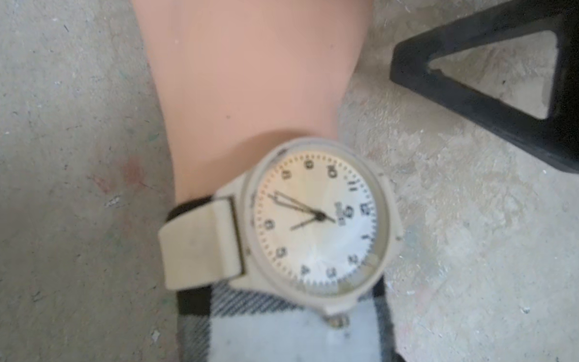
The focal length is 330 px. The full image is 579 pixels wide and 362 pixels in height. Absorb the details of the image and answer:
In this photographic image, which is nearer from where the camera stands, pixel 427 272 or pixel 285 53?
pixel 285 53

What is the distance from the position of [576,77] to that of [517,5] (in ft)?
0.11

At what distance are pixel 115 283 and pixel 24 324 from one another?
0.04 m

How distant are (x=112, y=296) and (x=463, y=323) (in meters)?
0.17

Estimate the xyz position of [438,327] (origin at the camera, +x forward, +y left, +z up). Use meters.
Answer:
(0.164, -0.077, -0.071)

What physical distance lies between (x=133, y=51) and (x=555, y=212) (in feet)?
0.83

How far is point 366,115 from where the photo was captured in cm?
18.4

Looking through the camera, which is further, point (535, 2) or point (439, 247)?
point (439, 247)

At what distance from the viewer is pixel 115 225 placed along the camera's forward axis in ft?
0.50

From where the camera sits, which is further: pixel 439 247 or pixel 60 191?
pixel 439 247

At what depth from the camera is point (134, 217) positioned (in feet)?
0.51

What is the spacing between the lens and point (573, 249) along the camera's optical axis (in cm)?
18.5

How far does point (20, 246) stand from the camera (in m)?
0.15

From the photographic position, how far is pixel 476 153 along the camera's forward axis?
18.9 centimetres

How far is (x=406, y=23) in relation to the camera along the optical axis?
7.95 inches

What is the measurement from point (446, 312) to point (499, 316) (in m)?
0.03

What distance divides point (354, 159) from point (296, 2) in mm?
49

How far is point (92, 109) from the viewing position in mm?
163

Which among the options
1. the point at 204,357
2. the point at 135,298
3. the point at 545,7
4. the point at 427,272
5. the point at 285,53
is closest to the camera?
the point at 204,357

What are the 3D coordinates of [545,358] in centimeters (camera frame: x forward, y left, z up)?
(16.9, -14.0, -9.0)

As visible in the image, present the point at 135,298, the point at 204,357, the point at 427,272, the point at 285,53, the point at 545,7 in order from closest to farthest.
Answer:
the point at 204,357, the point at 285,53, the point at 545,7, the point at 135,298, the point at 427,272

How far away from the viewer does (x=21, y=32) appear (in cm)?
16.7

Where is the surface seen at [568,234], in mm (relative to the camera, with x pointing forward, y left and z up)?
(187, -167, -30)
